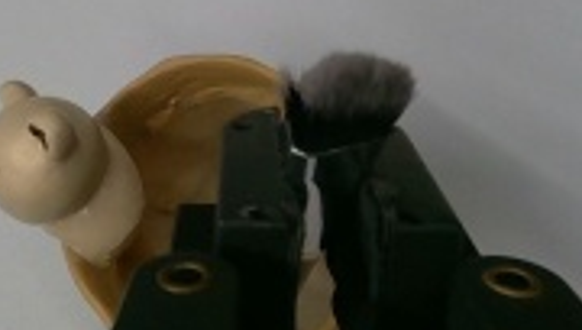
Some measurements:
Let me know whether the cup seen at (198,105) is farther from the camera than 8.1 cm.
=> yep
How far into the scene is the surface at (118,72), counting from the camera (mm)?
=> 261 mm
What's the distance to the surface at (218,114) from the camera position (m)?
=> 0.177 m
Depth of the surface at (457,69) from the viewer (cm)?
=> 22.8 cm
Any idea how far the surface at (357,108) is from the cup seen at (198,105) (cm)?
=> 8.6 cm
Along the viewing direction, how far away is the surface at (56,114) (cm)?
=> 13.1 cm
